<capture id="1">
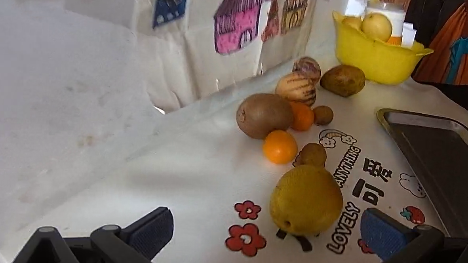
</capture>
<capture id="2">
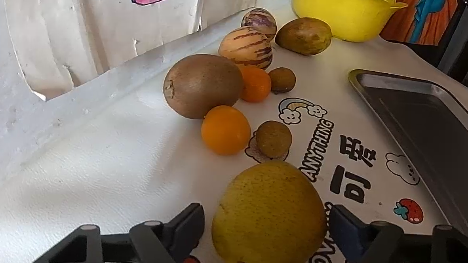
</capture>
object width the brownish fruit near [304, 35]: 0.069 meters
